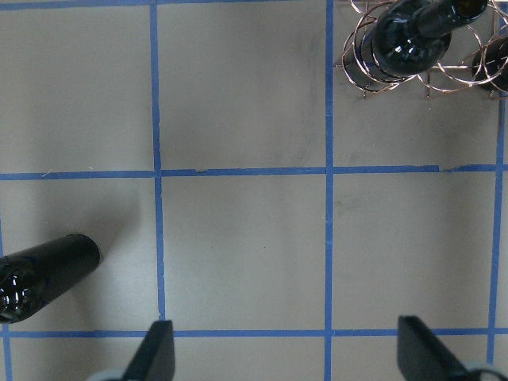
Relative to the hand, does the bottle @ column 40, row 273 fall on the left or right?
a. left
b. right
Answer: a
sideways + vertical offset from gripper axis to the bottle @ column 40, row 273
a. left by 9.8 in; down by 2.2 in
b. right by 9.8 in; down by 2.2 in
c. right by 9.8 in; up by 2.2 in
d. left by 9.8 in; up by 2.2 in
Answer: a
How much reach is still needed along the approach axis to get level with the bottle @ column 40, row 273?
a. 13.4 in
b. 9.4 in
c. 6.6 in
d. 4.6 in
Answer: b
